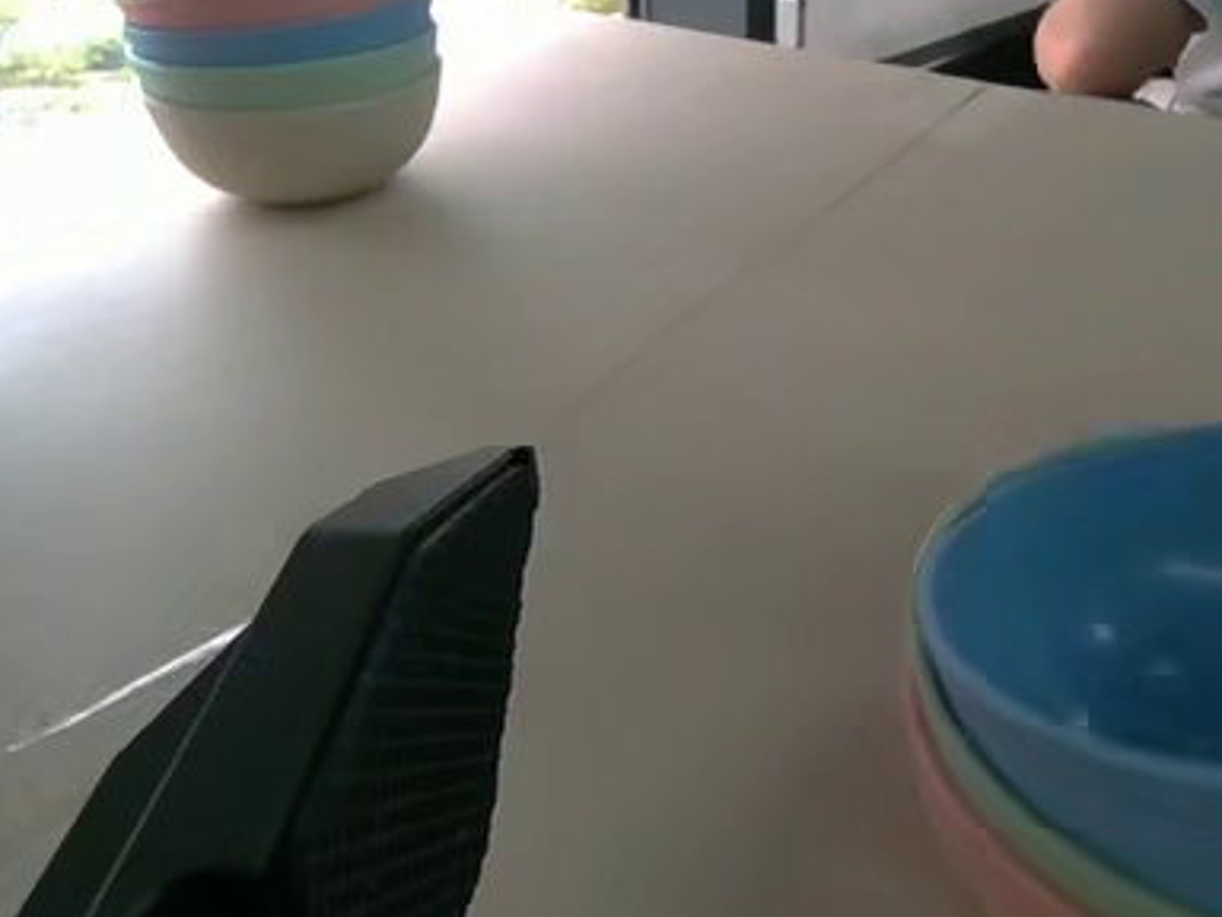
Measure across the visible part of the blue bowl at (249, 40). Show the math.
Real size ~ 12.3 cm
Edge pixels: (134, 55), (430, 17)
Size in pixels = sqrt((430 - 134)**2 + (55 - 17)**2) = 298 px
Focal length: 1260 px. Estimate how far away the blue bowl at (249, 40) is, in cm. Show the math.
Depth = focal length * real size / size in pixels = 1260 * 12.3 / 298 = 52.0 cm
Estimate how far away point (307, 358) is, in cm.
43.4
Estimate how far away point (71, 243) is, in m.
0.51
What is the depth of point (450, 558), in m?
0.08
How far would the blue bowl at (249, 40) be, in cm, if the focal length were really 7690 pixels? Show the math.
Depth = focal length * real size / size in pixels = 7690 * 12.3 / 298 = 317.4 cm
